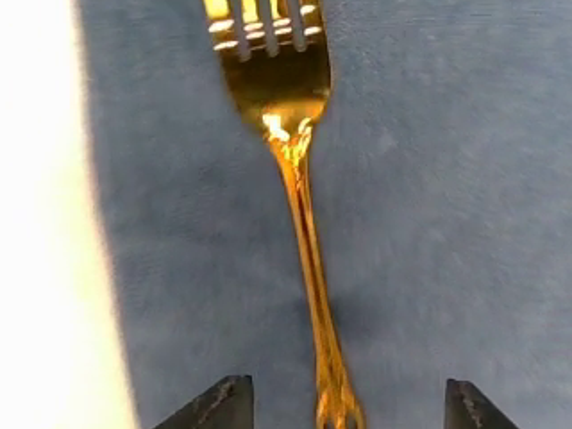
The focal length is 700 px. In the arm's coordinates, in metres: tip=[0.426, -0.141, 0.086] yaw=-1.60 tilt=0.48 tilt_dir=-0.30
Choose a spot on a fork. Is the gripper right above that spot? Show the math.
Fork: pixel (279, 77)
Spot straight below the gripper: (325, 289)
Gap right in the picture ~ -0.010 m
Gap up in the picture ~ 0.060 m
Picture right, in the arm's axes = (cos(yaw), sin(yaw)) = (cos(-1.60), sin(-1.60)) = (-0.029, -1.000)
Picture up, in the arm's axes = (-sin(yaw), cos(yaw)) = (1.000, -0.029)
Move = gap right * picture right + gap up * picture up = -0.010 * (-0.029, -1.000) + 0.060 * (1.000, -0.029) = (0.060, 0.008) m
New position = tip + move = (0.426, -0.141) + (0.060, 0.008) = (0.486, -0.133) m
Length of the move = sqrt(0.060**2 + 0.008**2) = 0.061 m
Lined up (within 0.02 m)? 0.061 >= 0.02, so no
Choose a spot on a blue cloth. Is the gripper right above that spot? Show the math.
Blue cloth: pixel (533, 36)
Spot straight below the gripper: (325, 289)
Gap right in the picture ~ 0.054 m
Gap up in the picture ~ 0.069 m
Picture right, in the arm's axes = (cos(yaw), sin(yaw)) = (cos(-1.60), sin(-1.60)) = (-0.029, -1.000)
Picture up, in the arm's axes = (-sin(yaw), cos(yaw)) = (1.000, -0.029)
Move = gap right * picture right + gap up * picture up = 0.054 * (-0.029, -1.000) + 0.069 * (1.000, -0.029) = (0.067, -0.056) m
New position = tip + move = (0.426, -0.141) + (0.067, -0.056) = (0.493, -0.197) m
Length of the move = sqrt(0.067**2 + (-0.056)**2) = 0.087 m
Lined up (within 0.02 m)? 0.087 >= 0.02, so no
